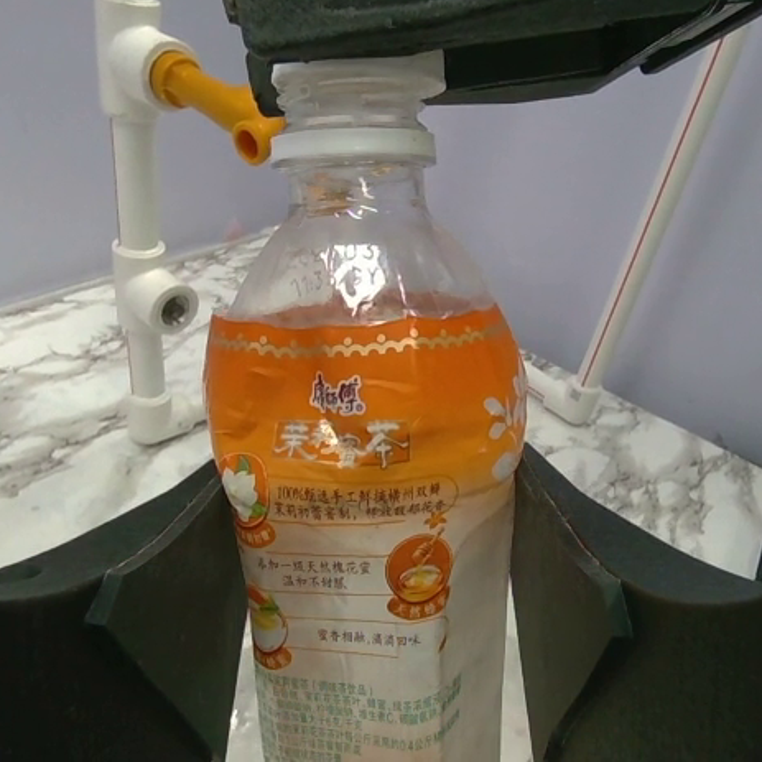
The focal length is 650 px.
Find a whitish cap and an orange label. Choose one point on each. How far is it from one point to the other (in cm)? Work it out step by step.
Whitish cap: pixel (359, 88), depth ~ 10.7 cm
Orange label: pixel (367, 382), depth ~ 10.2 cm
Difference across the image ~ 4.9 cm
Depth difference = 10.7 - 10.2 = 0.5 cm
Straight-line distance = sqrt(difference across the image**2 + depth difference**2) = sqrt(4.9**2 + 0.5**2) = 4.9 cm
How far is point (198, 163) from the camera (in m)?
0.80
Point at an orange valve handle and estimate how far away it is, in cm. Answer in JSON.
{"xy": [209, 104], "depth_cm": 32.5}
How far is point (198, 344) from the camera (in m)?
0.66
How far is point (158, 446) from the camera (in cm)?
53.0
